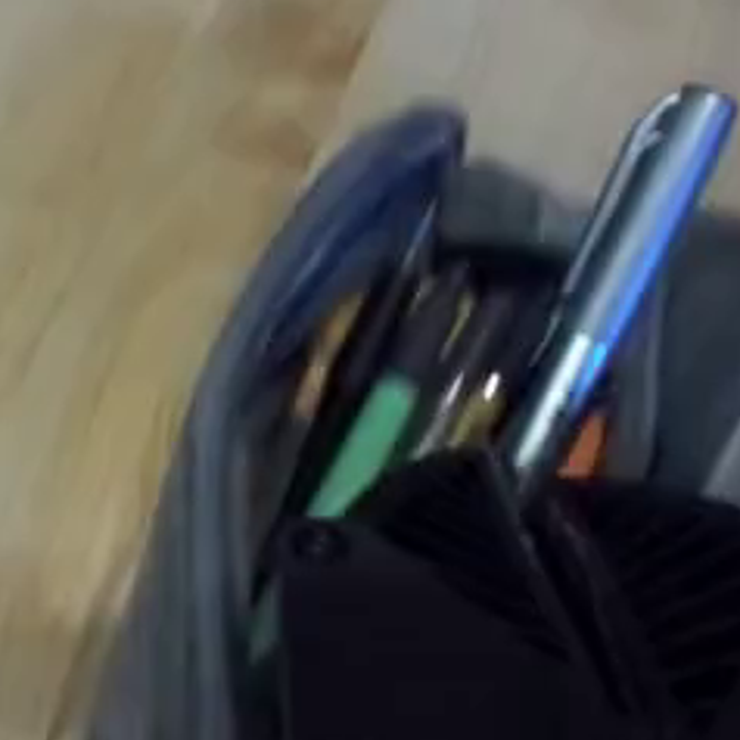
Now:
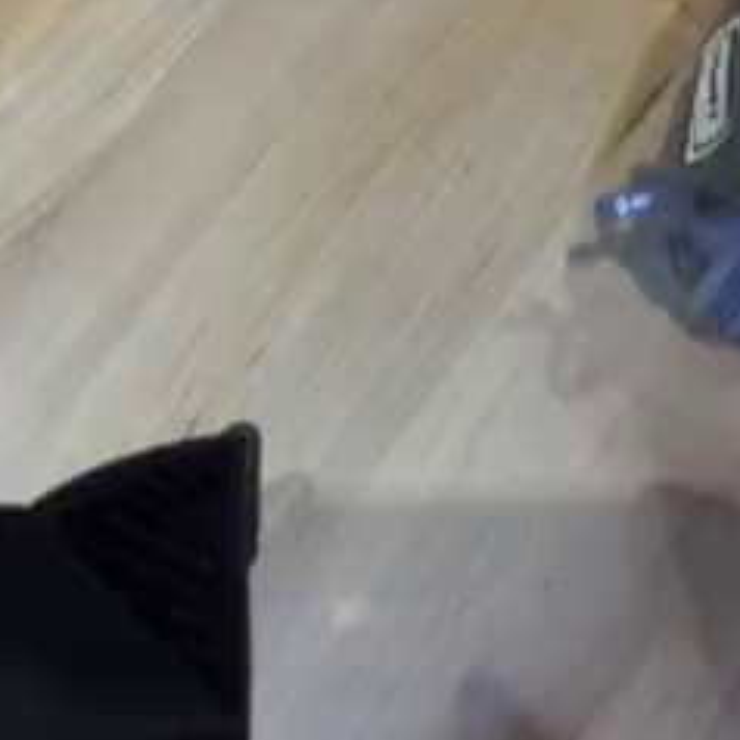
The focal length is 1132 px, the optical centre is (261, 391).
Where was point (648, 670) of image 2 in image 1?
out of view
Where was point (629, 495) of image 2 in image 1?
out of view
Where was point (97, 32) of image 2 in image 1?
out of view
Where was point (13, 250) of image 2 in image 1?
out of view
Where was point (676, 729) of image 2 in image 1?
out of view
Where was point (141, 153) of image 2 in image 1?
out of view
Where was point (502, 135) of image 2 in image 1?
out of view
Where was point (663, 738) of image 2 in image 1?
out of view
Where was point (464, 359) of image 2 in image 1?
out of view
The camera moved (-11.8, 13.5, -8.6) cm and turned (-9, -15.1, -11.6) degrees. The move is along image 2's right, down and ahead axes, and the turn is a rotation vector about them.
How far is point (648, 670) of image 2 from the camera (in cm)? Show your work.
In image 1: out of view, so can't triangulate
Depth ≈ 31.9 cm
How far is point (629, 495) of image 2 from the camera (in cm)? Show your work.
In image 1: out of view, so can't triangulate
Depth ≈ 33.1 cm
